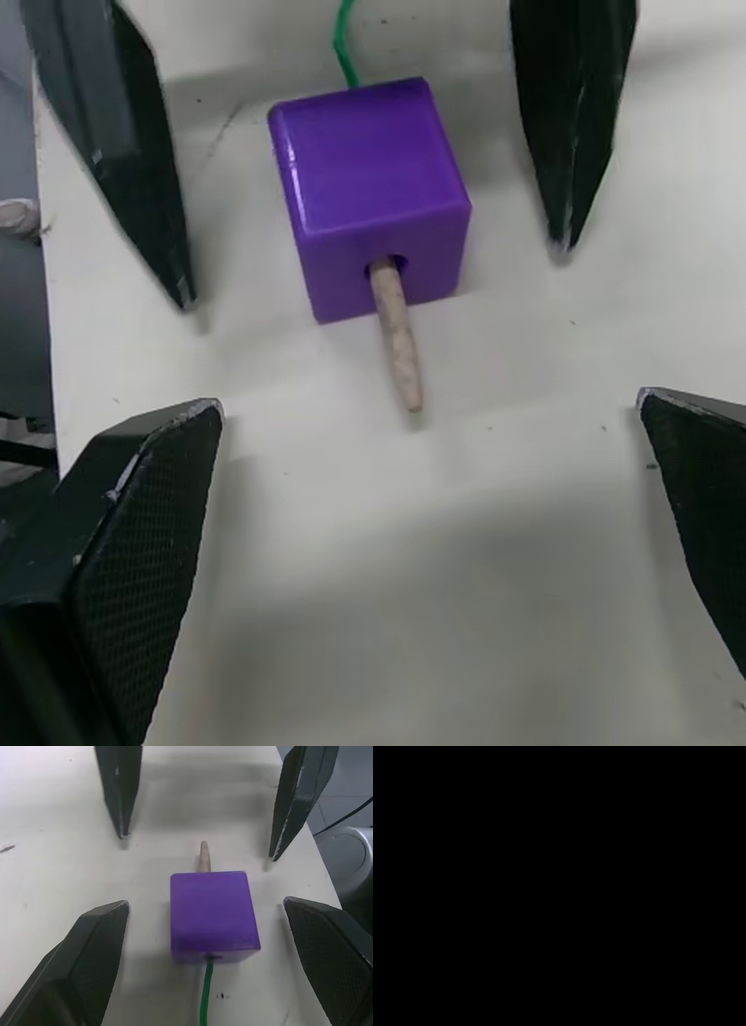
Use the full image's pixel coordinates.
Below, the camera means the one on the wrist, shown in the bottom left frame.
Input: How far away from the viewer does the surface at (95, 1015) sit? Use cm. A rough figure will do.
Output: 6 cm
Input: Which has more distance from the camera: the surface at (129, 997) or the surface at (7, 864)?
Output: the surface at (7, 864)
Input: For the log: distance between the surface at (146, 913) and the surface at (95, 1015)? Use cm. A rough figure will do.
Output: 5 cm
Input: Which is at a greater distance from the camera, the surface at (208, 888) or the surface at (146, 913)?
Output: the surface at (146, 913)
